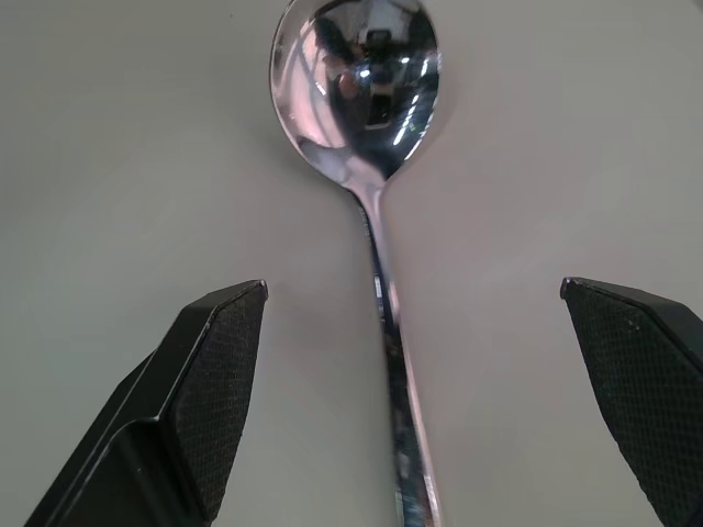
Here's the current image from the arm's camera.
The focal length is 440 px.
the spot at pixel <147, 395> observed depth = 60 millimeters
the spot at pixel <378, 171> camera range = 115 millimeters
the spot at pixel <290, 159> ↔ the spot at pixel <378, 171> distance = 24 millimeters
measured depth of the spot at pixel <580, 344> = 95 millimeters
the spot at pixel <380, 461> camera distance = 102 millimeters
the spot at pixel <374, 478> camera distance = 101 millimeters
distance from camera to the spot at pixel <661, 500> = 66 millimeters
